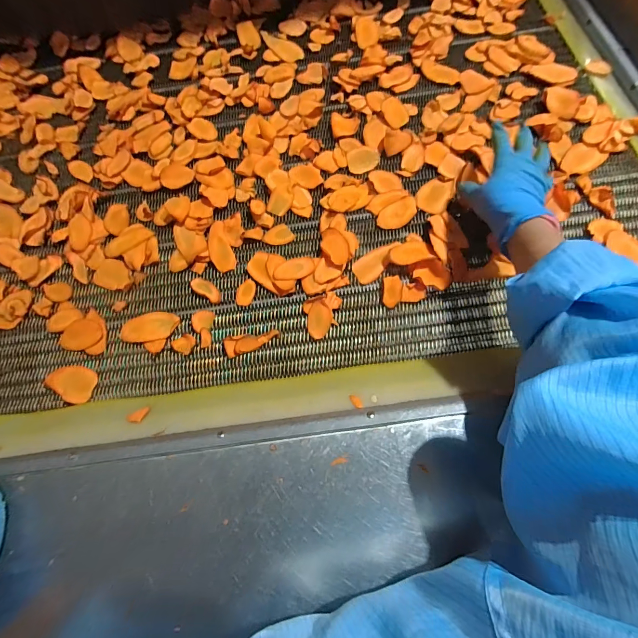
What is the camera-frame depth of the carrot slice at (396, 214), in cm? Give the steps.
Edges: (376, 224), (416, 205)
Physical span parallel to the image plane ≈ 6.3 cm
Span in pixels = √((416 − 376)² + (224 − 205)²) = 44 px
Focal length ≈ 340 px
Distance from the camera = focal length × physical span / span in pixels = 340 × 6.3 / 44 = 48.7 cm
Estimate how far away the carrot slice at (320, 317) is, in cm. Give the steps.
Edges: (320, 299), (320, 339)
Physical span parallel to the image plane ≈ 5.4 cm
Span in pixels = 339 − 299 = 40 px
Distance from the camera = focal length × physical span / span in pixels = 340 × 5.4 / 40 = 45.9 cm
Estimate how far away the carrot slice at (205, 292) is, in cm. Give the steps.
Edges: (191, 280), (221, 299)
Physical span parallel to the image plane ≈ 5.0 cm
Span in pixels = √((221 − 191)² + (299 − 280)²) = 36 px
Distance from the camera = focal length × physical span / span in pixels = 340 × 5.0 / 36 = 47.2 cm
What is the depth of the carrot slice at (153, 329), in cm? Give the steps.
Edges: (120, 332), (180, 322)
Physical span parallel to the image plane ≈ 8.2 cm
Span in pixels = √((180 − 120)² + (332 − 322)²) = 61 px
Distance from the camera = focal length × physical span / span in pixels = 340 × 8.2 / 61 = 45.7 cm
